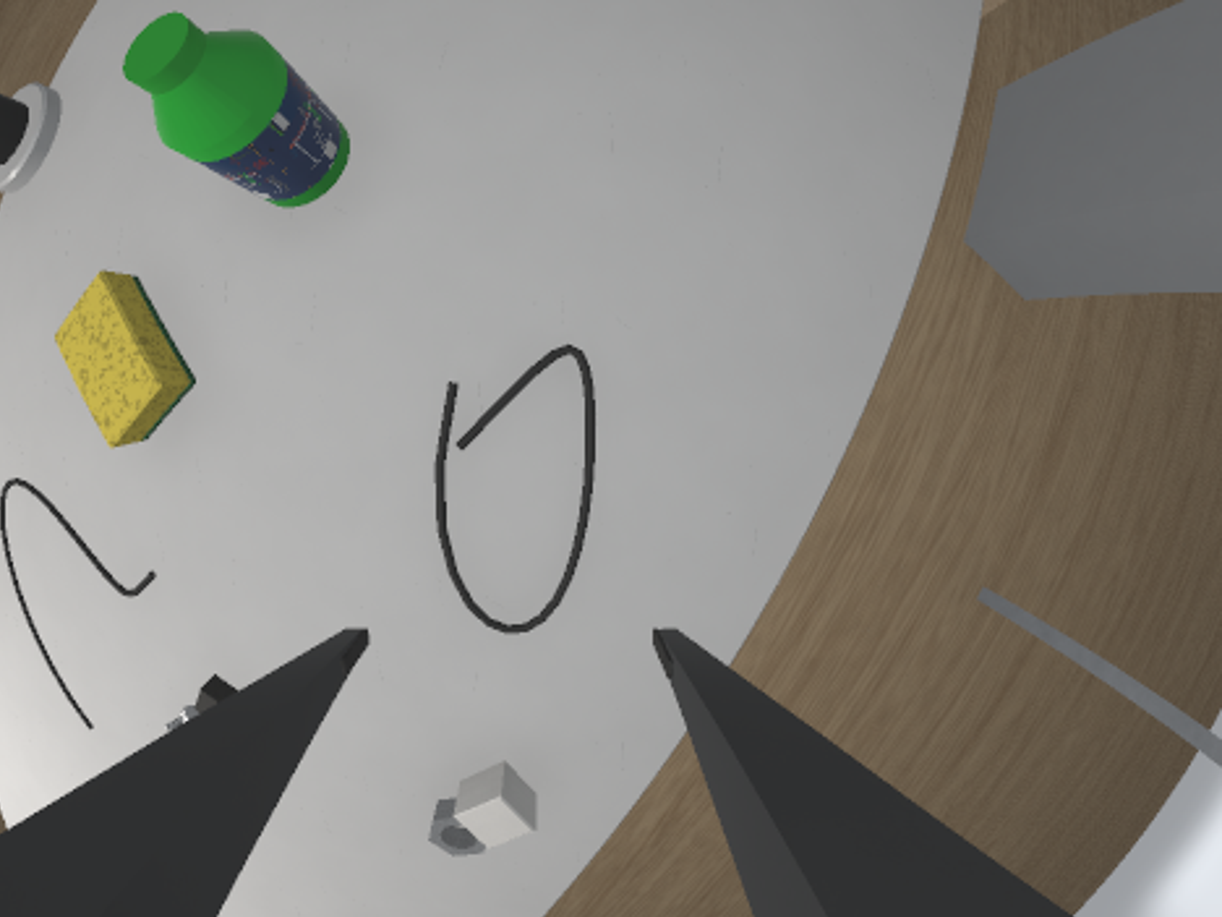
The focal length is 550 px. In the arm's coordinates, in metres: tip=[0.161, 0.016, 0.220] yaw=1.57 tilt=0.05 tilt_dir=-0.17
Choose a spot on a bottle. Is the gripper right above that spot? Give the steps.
Bottle: at (238, 111)
Spot straight below the gripper: (529, 503)
Error right in the picture ≈ -0.105 m
Error up in the picture ≈ 0.177 m
Picture right, in the arm's axes = (cos(yaw), sin(yaw)) = (cos(1.57), sin(1.57)) = (0.001, 1.000)
Picture up, in the arm's axes = (-sin(yaw), cos(yaw)) = (-1.000, 0.001)
Move = error right × picture right + error up × picture up = -0.105 × (0.001, 1.000) + 0.177 × (-1.000, 0.001) = (-0.177, -0.105) m
Target = tip + move = (0.161, 0.016) + (-0.177, -0.105) = (-0.016, -0.089) m
Distance to move = √((-0.177)² + (-0.105)²) = 0.206 m
Lined up (within 0.02 m)? 0.206 ≥ 0.02, so no
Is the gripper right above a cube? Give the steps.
Cube: at (497, 805)
Spot straight below the gripper: (529, 503)
Error right in the picture ≈ -0.022 m
Error up in the picture ≈ -0.174 m
Picture right, in the arm's axes = (cos(yaw), sin(yaw)) = (cos(1.57), sin(1.57)) = (0.001, 1.000)
Picture up, in the arm's axes = (-sin(yaw), cos(yaw)) = (-1.000, 0.001)
Move = error right × picture right + error up × picture up = -0.022 × (0.001, 1.000) + (-0.174) × (-1.000, 0.001) = (0.174, -0.022) m
Target = tip + move = (0.161, 0.016) + (0.174, -0.022) = (0.335, -0.006) m
Distance to move = √(0.174² + (-0.022)²) = 0.175 m
Lined up (within 0.02 m)? 0.175 ≥ 0.02, so no
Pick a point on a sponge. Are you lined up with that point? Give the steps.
Sponge: at (124, 359)
Spot straight below the gripper: (529, 503)
Error right in the picture ≈ -0.220 m
Error up in the picture ≈ 0.091 m
Picture right, in the arm's axes = (cos(yaw), sin(yaw)) = (cos(1.57), sin(1.57)) = (0.001, 1.000)
Picture up, in the arm's axes = (-sin(yaw), cos(yaw)) = (-1.000, 0.001)
Move = error right × picture right + error up × picture up = -0.220 × (0.001, 1.000) + 0.091 × (-1.000, 0.001) = (-0.091, -0.220) m
Target = tip + move = (0.161, 0.016) + (-0.091, -0.220) = (0.070, -0.204) m
Distance to move = √((-0.091)² + (-0.220)²) = 0.238 m
Lined up (within 0.02 m)? 0.238 ≥ 0.02, so no
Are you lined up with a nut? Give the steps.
Nut: at (455, 834)
Spot straight below the gripper: (529, 503)
Error right in the picture ≈ -0.058 m
Error up in the picture ≈ -0.234 m
Picture right, in the arm's axes = (cos(yaw), sin(yaw)) = (cos(1.57), sin(1.57)) = (0.001, 1.000)
Picture up, in the arm's axes = (-sin(yaw), cos(yaw)) = (-1.000, 0.001)
Move = error right × picture right + error up × picture up = -0.058 × (0.001, 1.000) + (-0.234) × (-1.000, 0.001) = (0.234, -0.058) m
Target = tip + move = (0.161, 0.016) + (0.234, -0.058) = (0.395, -0.042) m
Distance to move = √(0.234² + (-0.058)²) = 0.241 m
Lined up (within 0.02 m)? 0.241 ≥ 0.02, so no
